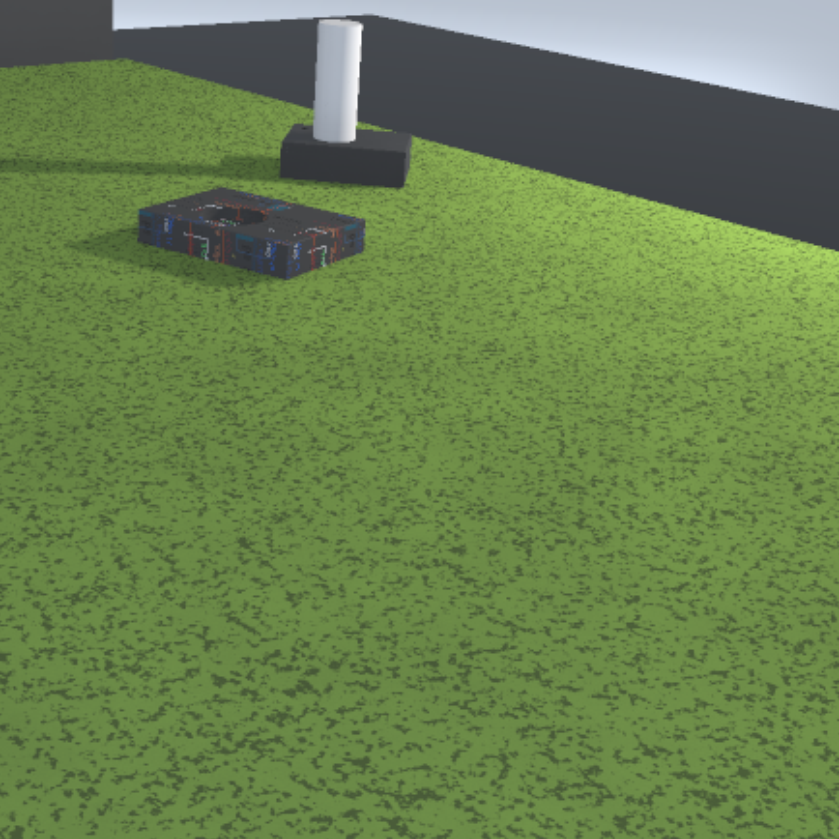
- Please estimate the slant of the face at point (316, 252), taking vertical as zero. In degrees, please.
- 0 degrees
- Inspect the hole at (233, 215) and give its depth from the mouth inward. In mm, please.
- 6 mm
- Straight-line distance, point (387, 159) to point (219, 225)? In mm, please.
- 187 mm
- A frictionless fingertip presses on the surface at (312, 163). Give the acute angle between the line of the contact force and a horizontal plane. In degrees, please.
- 0 degrees
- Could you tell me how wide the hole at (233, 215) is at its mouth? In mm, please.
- 33 mm
